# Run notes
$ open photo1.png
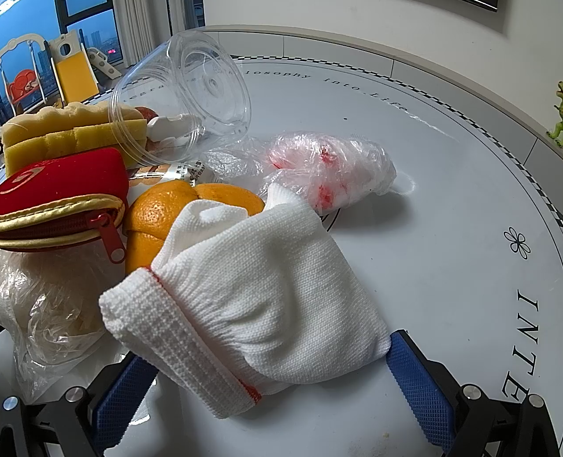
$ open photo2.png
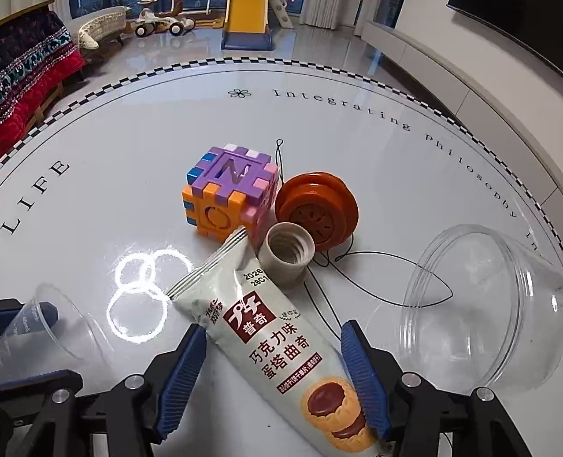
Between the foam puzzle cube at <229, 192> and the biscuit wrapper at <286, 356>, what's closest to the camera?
biscuit wrapper

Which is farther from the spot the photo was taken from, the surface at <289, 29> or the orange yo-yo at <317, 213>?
surface at <289, 29>

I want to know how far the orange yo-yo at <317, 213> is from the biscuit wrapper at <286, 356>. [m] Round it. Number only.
0.07

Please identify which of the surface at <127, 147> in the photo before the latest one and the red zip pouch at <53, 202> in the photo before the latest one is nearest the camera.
red zip pouch at <53, 202> in the photo before the latest one

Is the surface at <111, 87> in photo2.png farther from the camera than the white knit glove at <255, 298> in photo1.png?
Yes

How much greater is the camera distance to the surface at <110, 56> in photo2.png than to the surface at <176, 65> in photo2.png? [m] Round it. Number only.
1.22

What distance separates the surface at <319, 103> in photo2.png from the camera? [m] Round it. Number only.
0.28

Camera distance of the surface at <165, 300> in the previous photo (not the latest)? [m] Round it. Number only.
0.07

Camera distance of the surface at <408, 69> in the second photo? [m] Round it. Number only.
1.43

